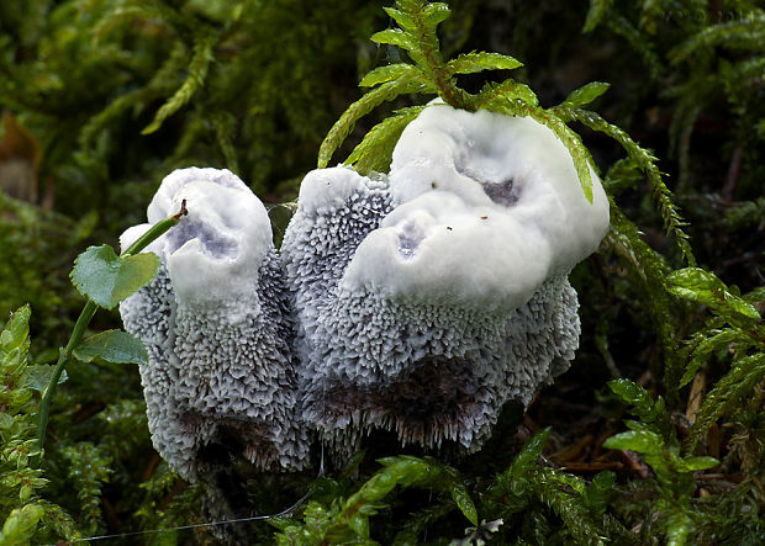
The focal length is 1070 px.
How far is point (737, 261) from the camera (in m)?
0.22
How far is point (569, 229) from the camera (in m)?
0.16
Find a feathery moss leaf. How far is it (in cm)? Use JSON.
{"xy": [644, 167], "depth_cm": 18.1}
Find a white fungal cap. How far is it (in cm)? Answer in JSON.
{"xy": [439, 279], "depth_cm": 15.0}
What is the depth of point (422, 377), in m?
0.16
